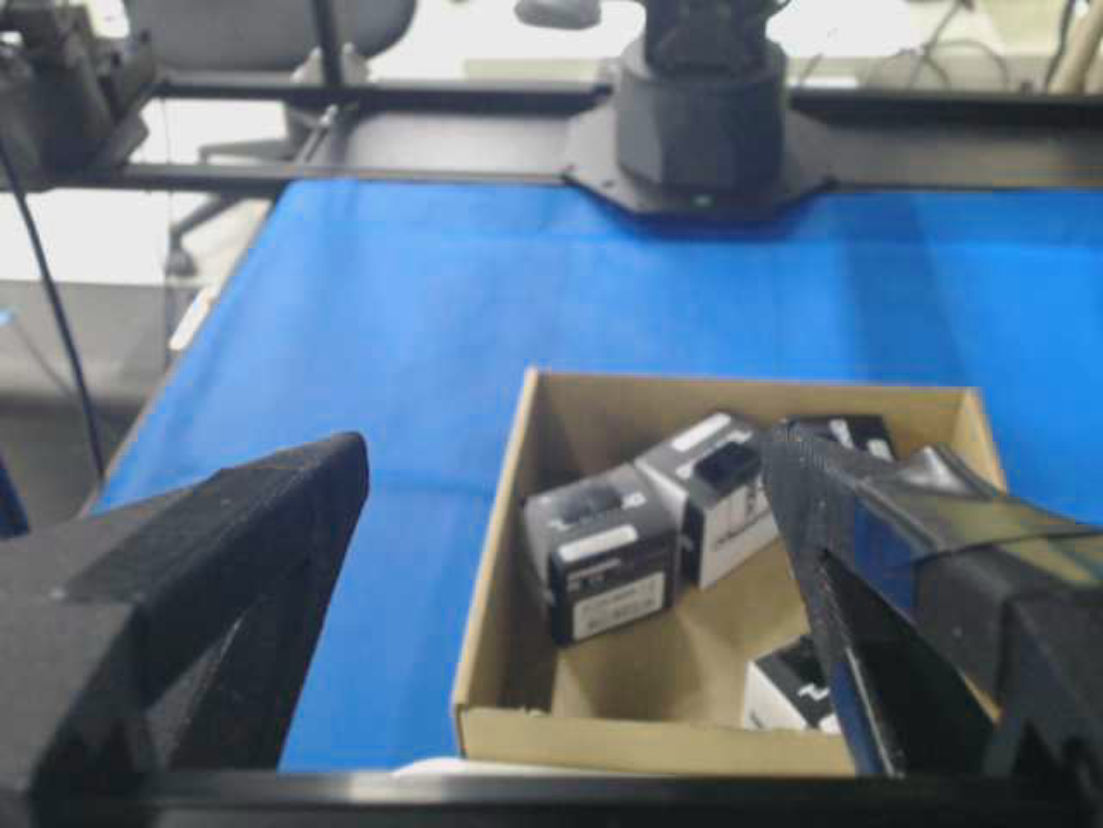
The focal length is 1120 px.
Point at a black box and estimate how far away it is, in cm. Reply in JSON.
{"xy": [604, 570], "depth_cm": 47.8}
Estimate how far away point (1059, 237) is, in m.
0.759
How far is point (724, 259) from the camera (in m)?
0.748
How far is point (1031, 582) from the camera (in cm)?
9.1
